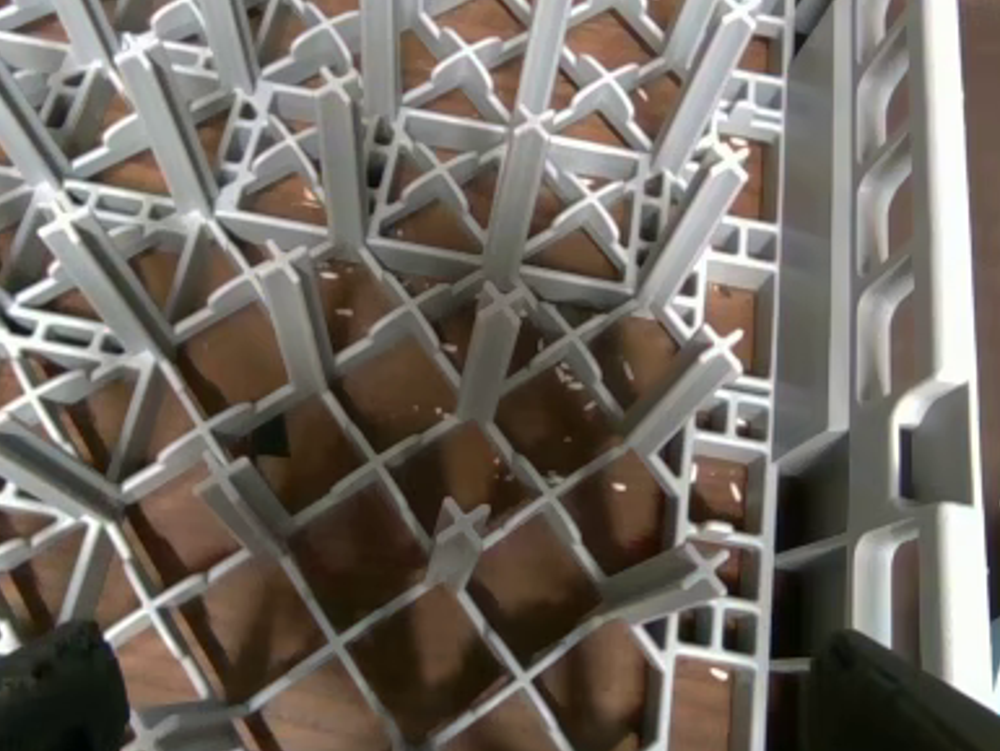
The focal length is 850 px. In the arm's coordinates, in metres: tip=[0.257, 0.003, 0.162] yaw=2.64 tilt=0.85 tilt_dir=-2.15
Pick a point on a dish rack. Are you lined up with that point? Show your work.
Dish rack: pixel (89, 165)
Going straight down, the gripper lands at: (414, 699)
Gap right in the image ≈ -0.118 m
Gap up in the image ≈ 0.172 m
Image right, in the arm's axes = (cos(yaw), sin(yaw)) = (cos(2.64), sin(2.64)) = (-0.877, 0.481)
Image up, in the arm's axes = (-sin(yaw), cos(yaw)) = (-0.481, -0.877)
Move = gap right · image right + gap up · image up = -0.118 · (-0.877, 0.481) + 0.172 · (-0.481, -0.877) = (0.021, -0.208) m
Goal = tip + move = (0.257, 0.003) + (0.021, -0.208) = (0.278, -0.205) m
Length of the move = √(0.021² + (-0.208)²) = 0.209 m
Lined up (within 0.02 m)? 0.209 ≥ 0.02, so no
